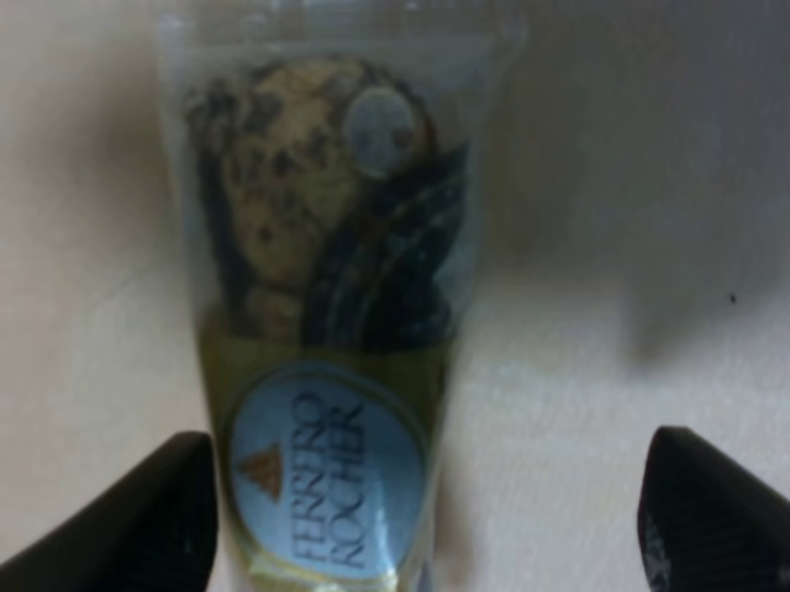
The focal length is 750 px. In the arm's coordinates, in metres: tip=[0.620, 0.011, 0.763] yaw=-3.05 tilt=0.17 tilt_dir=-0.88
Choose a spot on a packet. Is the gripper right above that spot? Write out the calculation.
Packet: at (325, 122)
Going straight down, the gripper lands at: (422, 482)
Error right in the image ≈ -0.014 m
Error up in the image ≈ 0.058 m
Image right, in the arm's axes = (cos(yaw), sin(yaw)) = (cos(-3.05), sin(-3.05)) = (-0.996, -0.091)
Image up, in the arm's axes = (-sin(yaw), cos(yaw)) = (0.091, -0.996)
Move = error right × image right + error up × image up = -0.014 × (-0.996, -0.091) + 0.058 × (0.091, -0.996) = (0.019, -0.056) m
Target = tip + move = (0.620, 0.011) + (0.019, -0.056) = (0.639, -0.045) m
Distance to move = √(0.019² + (-0.056)²) = 0.059 m
Lined up (within 0.02 m)? 0.059 ≥ 0.02, so no
